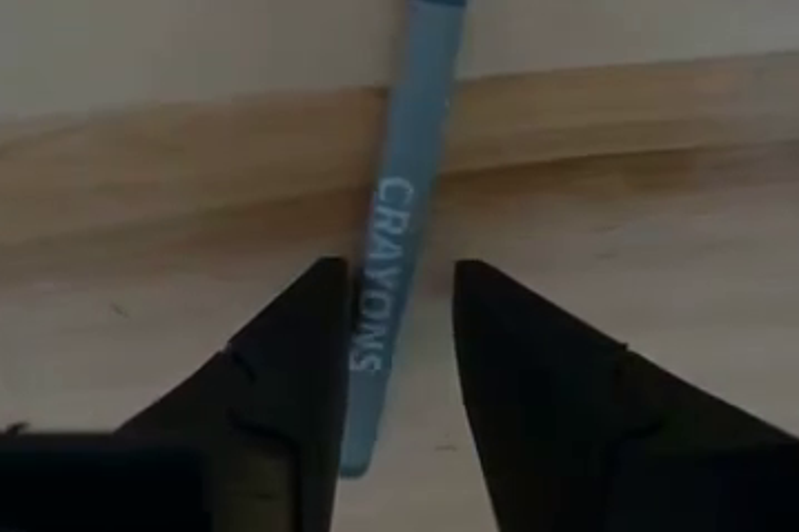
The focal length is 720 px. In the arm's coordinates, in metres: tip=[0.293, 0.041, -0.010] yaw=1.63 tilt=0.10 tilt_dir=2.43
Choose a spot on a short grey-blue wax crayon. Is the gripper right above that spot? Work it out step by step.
Short grey-blue wax crayon: at (401, 188)
Spot straight below the gripper: (408, 294)
Gap right in the picture ≈ -0.001 m
Gap up in the picture ≈ 0.017 m
Picture right, in the arm's axes = (cos(yaw), sin(yaw)) = (cos(1.63), sin(1.63)) = (-0.059, 0.998)
Picture up, in the arm's axes = (-sin(yaw), cos(yaw)) = (-0.998, -0.059)
Move = gap right * picture right + gap up * picture up = -0.001 * (-0.059, 0.998) + 0.017 * (-0.998, -0.059) = (-0.017, -0.002) m
New position = tip + move = (0.293, 0.041) + (-0.017, -0.002) = (0.276, 0.039) m
Distance to move = sqrt((-0.017)^2 + (-0.002)^2) = 0.017 m
Lined up (within 0.02 m)? 0.017 < 0.02, so yes
